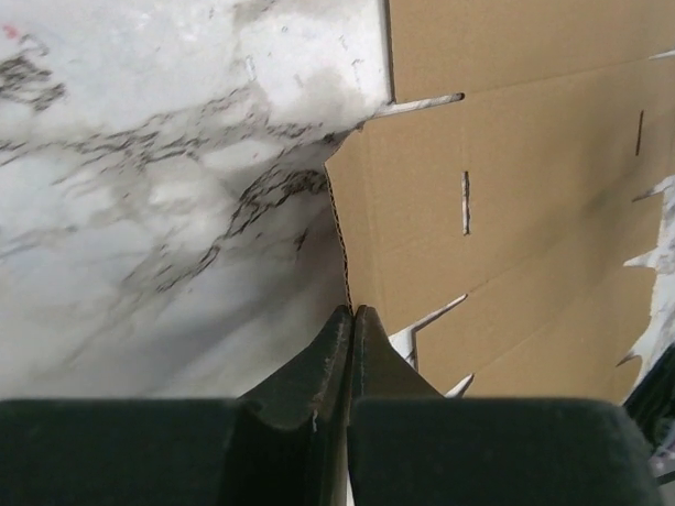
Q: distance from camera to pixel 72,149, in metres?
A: about 0.121 m
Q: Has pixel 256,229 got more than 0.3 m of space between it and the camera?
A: no
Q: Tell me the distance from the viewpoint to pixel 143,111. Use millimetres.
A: about 129 mm
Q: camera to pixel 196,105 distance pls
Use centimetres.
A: about 13.6 cm
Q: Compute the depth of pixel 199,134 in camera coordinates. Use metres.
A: about 0.138 m
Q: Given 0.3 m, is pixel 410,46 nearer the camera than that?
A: yes
